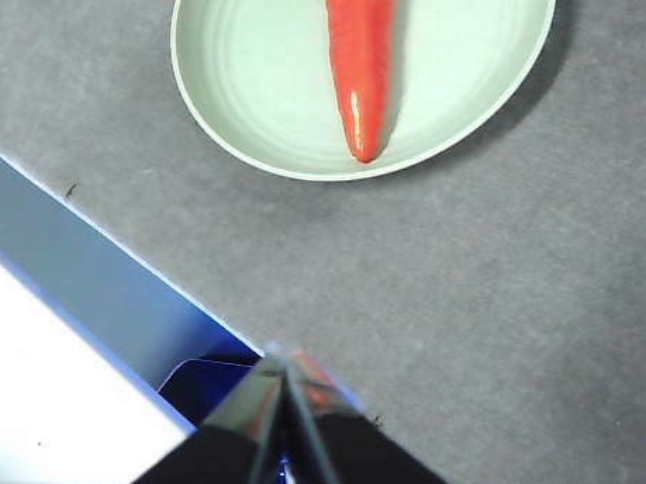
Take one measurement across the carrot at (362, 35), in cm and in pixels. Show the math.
Actual span ≈ 3.0 cm
Opposite edges: (330, 35), (389, 35)
Span in pixels = 389 − 330 = 59 px
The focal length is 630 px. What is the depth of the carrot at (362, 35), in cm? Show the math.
Distance = focal length × actual span / span in pixels = 630 × 3.0 / 59 = 32.0 cm
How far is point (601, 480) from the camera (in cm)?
25.7
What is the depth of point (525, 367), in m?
0.28
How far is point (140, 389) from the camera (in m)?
0.38
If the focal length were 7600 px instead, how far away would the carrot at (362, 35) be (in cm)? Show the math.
Distance = focal length × actual span / span in pixels = 7600 × 3.0 / 59 = 386.4 cm
